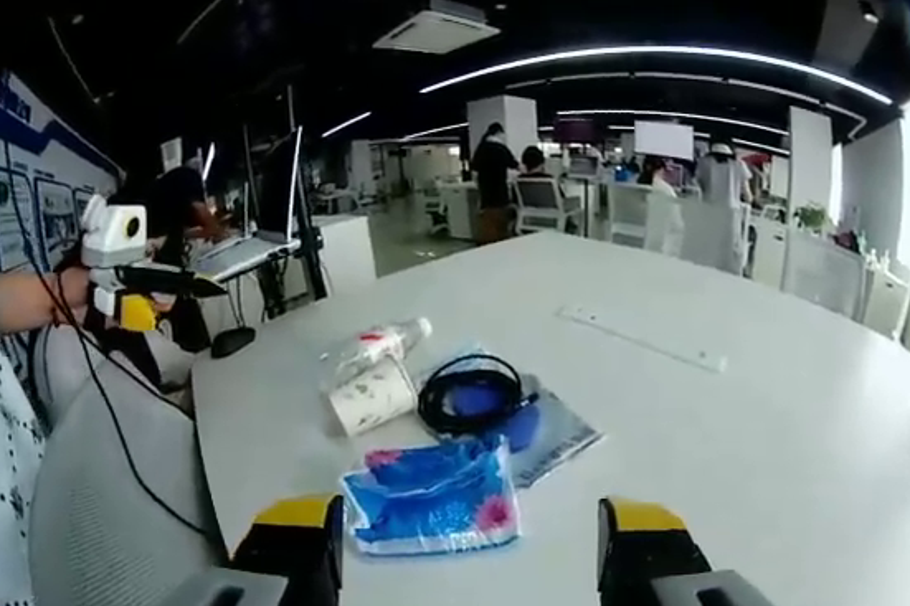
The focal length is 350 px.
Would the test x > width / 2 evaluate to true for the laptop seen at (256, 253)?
no
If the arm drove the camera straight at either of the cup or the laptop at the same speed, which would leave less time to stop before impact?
the cup
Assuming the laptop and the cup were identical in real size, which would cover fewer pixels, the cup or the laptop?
the laptop
